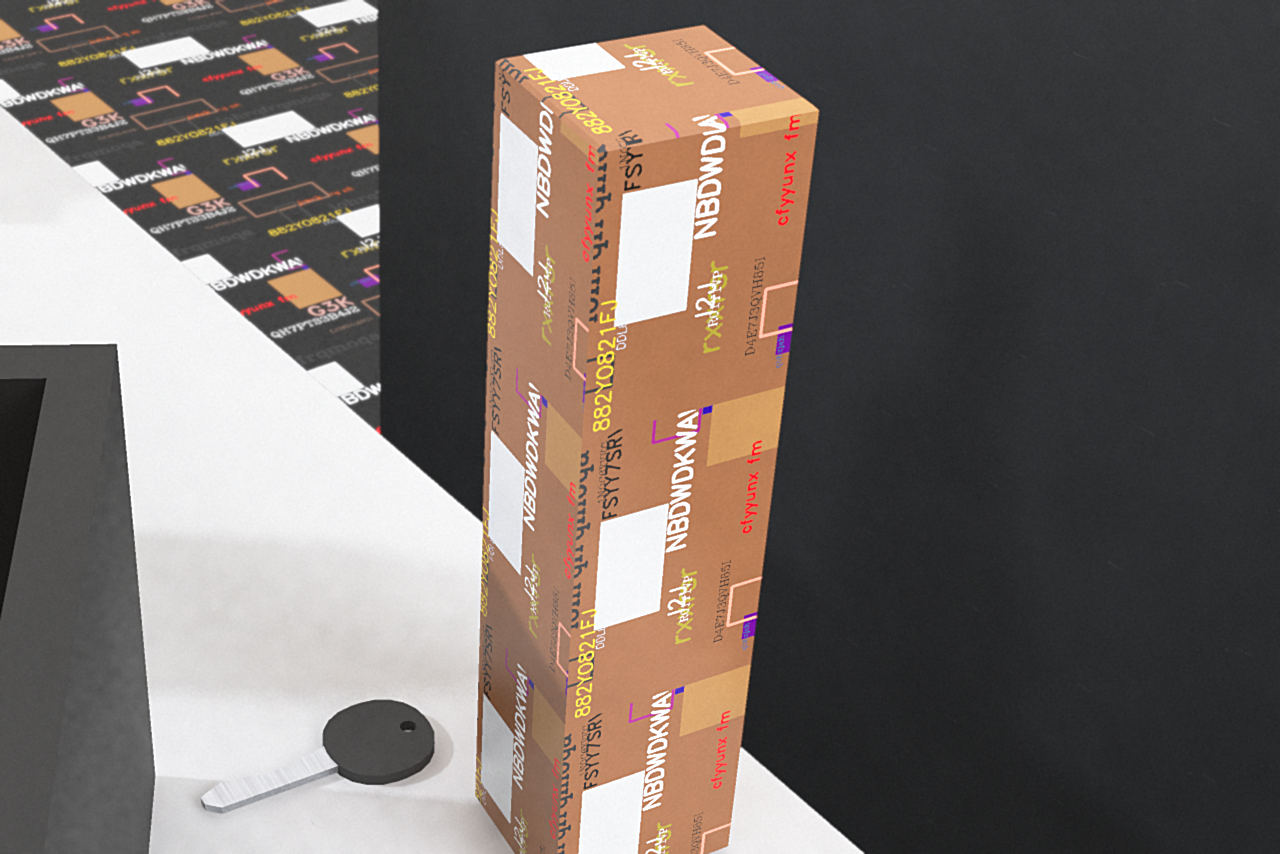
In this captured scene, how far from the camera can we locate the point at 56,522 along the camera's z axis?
1.226 ft

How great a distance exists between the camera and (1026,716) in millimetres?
901

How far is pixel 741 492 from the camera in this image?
0.422 m

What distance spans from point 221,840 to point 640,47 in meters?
0.208

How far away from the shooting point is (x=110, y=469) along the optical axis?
0.407 metres

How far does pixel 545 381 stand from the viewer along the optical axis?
40.0 cm

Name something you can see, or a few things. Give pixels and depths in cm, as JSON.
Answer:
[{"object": "key", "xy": [345, 751], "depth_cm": 49.7}]

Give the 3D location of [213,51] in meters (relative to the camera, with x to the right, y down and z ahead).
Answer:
(-0.480, -0.423, 2.339)

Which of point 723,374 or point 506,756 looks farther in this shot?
point 506,756

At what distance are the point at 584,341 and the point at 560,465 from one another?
3.3cm

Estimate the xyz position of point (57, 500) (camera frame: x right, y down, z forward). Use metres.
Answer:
(-0.106, 0.013, 0.379)

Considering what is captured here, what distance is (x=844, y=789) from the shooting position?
1027 millimetres

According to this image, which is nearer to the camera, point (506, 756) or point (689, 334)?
point (689, 334)

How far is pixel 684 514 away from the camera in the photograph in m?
0.417

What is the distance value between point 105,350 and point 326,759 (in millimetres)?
125

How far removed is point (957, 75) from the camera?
0.815 metres

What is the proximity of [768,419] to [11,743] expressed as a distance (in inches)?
6.33

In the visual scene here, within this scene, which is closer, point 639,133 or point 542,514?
point 639,133
